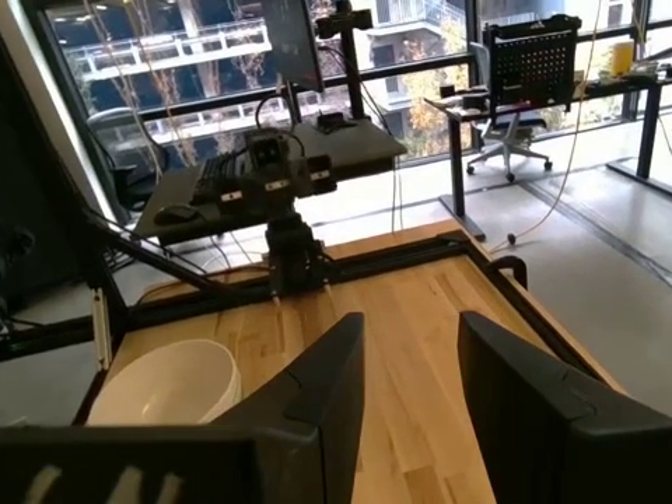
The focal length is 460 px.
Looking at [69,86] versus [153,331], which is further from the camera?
[69,86]

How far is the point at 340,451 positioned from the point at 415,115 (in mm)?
4235

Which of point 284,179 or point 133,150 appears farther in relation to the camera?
point 133,150

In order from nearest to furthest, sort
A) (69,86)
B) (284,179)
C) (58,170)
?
(284,179)
(58,170)
(69,86)

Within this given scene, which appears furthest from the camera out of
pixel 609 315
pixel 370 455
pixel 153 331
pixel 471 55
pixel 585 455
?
pixel 471 55

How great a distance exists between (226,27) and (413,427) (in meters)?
3.718

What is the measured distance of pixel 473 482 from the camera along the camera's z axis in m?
0.518

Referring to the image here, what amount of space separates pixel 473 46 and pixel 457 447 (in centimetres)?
378.4

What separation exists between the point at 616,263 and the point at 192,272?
223.9 cm

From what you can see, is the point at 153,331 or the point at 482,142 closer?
the point at 153,331

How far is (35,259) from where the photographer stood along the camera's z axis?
10.411ft

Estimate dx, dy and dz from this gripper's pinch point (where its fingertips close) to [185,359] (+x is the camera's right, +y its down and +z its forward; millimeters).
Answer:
(-195, 107, 442)

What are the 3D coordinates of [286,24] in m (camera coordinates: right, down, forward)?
(-0.136, -0.633, 1.280)

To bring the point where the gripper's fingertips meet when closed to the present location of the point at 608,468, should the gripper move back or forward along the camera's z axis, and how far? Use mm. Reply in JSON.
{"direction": "back", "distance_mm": 60}

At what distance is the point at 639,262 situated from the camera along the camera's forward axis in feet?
7.471

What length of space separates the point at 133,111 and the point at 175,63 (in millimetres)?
504

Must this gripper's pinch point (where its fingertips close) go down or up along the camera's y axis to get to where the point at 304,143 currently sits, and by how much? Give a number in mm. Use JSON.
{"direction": "up", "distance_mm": 378}

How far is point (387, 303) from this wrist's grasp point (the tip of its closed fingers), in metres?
0.777

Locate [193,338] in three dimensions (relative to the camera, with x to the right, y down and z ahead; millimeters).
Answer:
(-269, 165, 892)

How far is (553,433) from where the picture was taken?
0.194 ft

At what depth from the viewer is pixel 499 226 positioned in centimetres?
293.6

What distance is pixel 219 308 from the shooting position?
38.08 inches

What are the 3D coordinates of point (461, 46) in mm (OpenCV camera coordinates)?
(1100, -1796, 3902)

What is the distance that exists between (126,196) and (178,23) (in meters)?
1.384

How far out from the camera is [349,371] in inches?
2.97

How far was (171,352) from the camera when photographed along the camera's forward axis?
55.1cm

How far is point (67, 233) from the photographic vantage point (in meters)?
0.839
